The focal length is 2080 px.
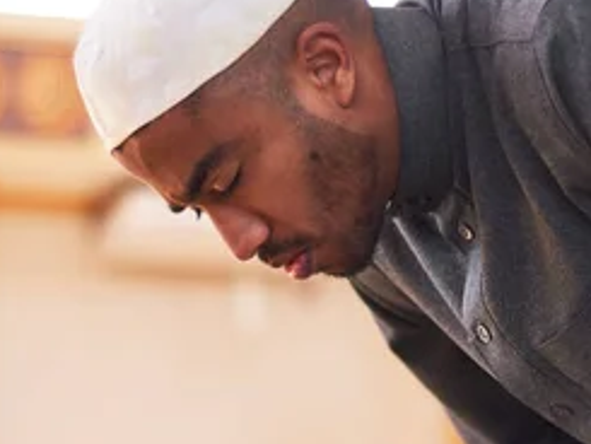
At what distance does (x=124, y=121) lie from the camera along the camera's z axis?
156cm

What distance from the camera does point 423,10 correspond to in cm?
163

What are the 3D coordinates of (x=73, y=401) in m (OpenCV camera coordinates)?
(-1.24, 1.00, 11.61)

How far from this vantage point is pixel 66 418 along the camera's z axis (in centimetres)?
1157

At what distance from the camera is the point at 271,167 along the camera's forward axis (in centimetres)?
157

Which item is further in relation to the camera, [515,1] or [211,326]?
[211,326]

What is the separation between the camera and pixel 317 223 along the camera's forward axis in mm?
1592

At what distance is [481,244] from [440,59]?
0.15 metres

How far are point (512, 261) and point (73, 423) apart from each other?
10.2 meters

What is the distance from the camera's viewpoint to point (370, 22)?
1.61 metres

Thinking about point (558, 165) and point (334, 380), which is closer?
point (558, 165)

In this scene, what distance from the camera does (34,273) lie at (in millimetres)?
11754

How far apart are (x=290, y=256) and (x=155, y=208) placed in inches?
380

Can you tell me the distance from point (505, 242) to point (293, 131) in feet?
0.59

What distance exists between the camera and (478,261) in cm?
160

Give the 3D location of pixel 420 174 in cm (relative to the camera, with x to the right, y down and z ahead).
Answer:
(10, -4, 160)

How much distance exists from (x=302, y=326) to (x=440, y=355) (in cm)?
1015

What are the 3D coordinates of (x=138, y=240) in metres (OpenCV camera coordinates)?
(-0.86, 0.10, 11.44)

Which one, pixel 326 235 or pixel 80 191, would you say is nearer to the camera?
pixel 326 235

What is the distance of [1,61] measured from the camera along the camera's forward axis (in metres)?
11.0

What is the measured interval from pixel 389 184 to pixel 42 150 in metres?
9.50
